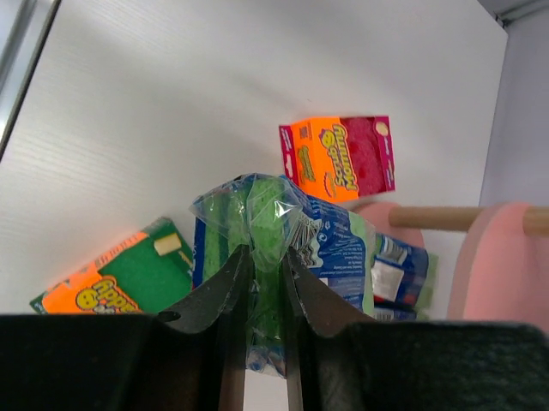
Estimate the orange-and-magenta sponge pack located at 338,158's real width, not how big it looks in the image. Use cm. 10.1 centimeters
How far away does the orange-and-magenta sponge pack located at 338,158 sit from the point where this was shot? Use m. 0.404 meters
